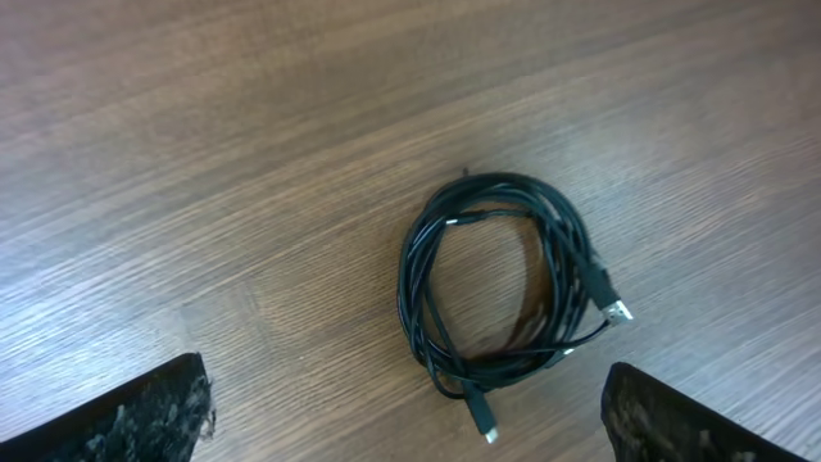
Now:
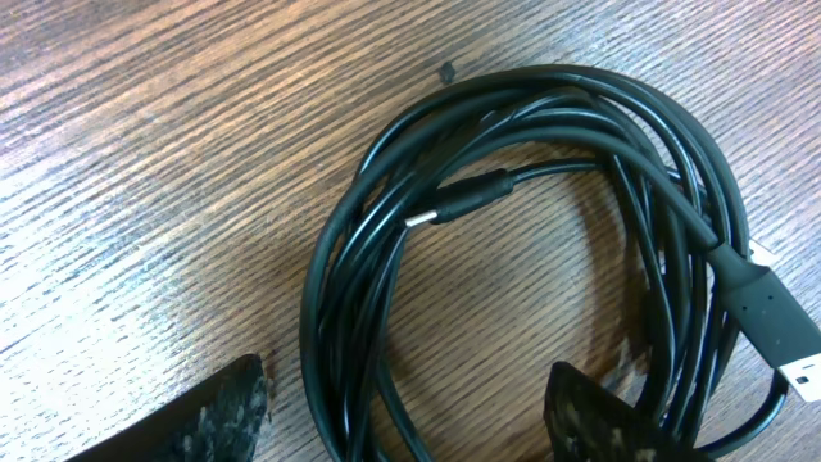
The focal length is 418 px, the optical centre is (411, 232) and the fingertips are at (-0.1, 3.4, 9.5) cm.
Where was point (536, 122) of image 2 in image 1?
[499, 193]
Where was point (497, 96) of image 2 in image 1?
[484, 182]
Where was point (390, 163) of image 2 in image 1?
[440, 203]
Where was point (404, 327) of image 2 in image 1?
[438, 273]
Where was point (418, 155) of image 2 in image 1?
[451, 200]
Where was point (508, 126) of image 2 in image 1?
[487, 192]
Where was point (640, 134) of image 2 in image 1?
[545, 204]
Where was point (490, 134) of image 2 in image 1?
[480, 194]
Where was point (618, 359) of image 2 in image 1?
[537, 312]
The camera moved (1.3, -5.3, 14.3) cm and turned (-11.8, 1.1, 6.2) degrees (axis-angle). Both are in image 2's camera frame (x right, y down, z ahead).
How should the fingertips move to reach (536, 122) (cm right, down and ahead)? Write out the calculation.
Same point in image 1: (499, 193)
Lens distortion: small
Corrected for the turn = (499, 193) rotated by (11.8, -1.1, -6.2) degrees = (485, 94)
Parallax in x = 485 − 536 = -51 px
Pixels from centre = 485 − 411 = 74 px
Depth = (focal length × move right − pixels from centre × move ahead) ÷ parallax = (418 × 1.3 − 74 × 14.3) ÷ (-51) = (543.4 − 1058.2) ÷ (-51) = -514.8 ÷ (-51) = 10.1 cm
Right of the camera = (x − centre x) × depth ÷ focal length = (536 − 411) × 10.1 ÷ 418 = 3.0 cm
Down from the camera = (y − centre y) × depth ÷ focal length = (122 − 232) × 10.1 ÷ 418 = -2.7 cm
Offset = (right, down, depth) − fingertips = (3.0, -2.7, 10.1) − (-0.1, 3.4, 9.5) = (3.1, -6.1, 0.6) cm
Between the fingers? no
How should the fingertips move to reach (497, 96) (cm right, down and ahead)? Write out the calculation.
Same point in image 1: (484, 182)
Lens distortion: small, but the point shifts too little to triangulate reliably
Depth ≈ 9.7 cm
Right of the camera = (x − centre x) × depth ÷ focal length = (497 − 411) × 9.7 ÷ 418 = 2.0 cm
Down from the camera = (y − centre y) × depth ÷ focal length = (96 − 232) × 9.7 ÷ 418 = -3.2 cm
Offset = (right, down, depth) − fingertips = (2.0, -3.2, 9.7) − (-0.1, 3.4, 9.5) = (2.1, -6.6, 0.2) cm
Between the fingers? no
